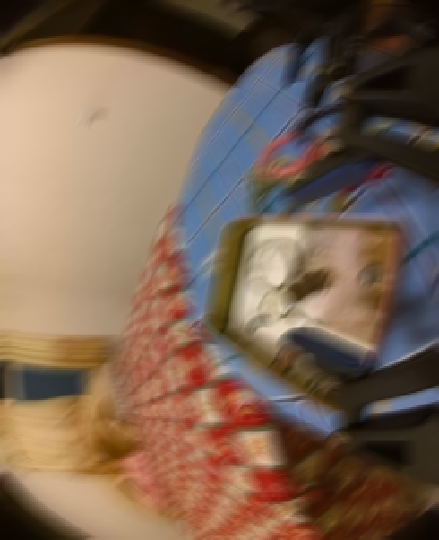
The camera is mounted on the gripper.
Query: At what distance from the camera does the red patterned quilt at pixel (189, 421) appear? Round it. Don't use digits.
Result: Thirty-nine centimetres
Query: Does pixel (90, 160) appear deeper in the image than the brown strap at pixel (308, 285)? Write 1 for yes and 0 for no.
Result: 1
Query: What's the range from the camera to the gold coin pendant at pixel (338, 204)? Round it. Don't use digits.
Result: Nineteen centimetres
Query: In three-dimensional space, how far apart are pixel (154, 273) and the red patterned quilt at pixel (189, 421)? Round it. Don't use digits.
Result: Forty-six centimetres
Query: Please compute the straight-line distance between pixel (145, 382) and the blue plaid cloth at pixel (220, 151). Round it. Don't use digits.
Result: Ninety-three centimetres
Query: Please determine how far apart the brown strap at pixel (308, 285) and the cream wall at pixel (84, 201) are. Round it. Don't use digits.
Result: One hundred fifty-five centimetres
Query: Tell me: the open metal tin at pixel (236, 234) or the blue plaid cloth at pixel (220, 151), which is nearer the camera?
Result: The open metal tin
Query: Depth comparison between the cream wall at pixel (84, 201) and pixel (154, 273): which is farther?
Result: The cream wall at pixel (84, 201)
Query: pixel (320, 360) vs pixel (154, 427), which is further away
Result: Pixel (154, 427)
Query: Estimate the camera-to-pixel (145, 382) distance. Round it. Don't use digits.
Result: Seventy-eight centimetres
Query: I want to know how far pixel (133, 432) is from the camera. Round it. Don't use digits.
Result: One hundred twenty-eight centimetres
